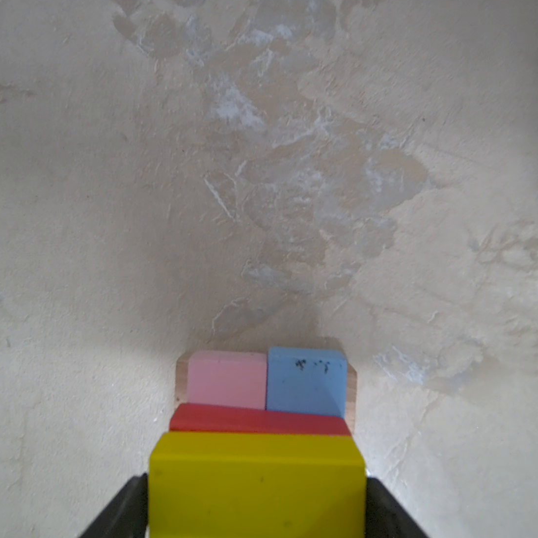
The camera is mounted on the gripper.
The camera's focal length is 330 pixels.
- Suppose I rotate this shot 90° clockwise to make it portrait. Will the pink block at (x=226, y=376) sit higher or lower in the frame than the light blue block at (x=308, y=374)?
= higher
- Sweeping a vertical line from the image's left edge toward its right, would it reach the light blue block at (x=308, y=374) before the pink block at (x=226, y=376)?
= no
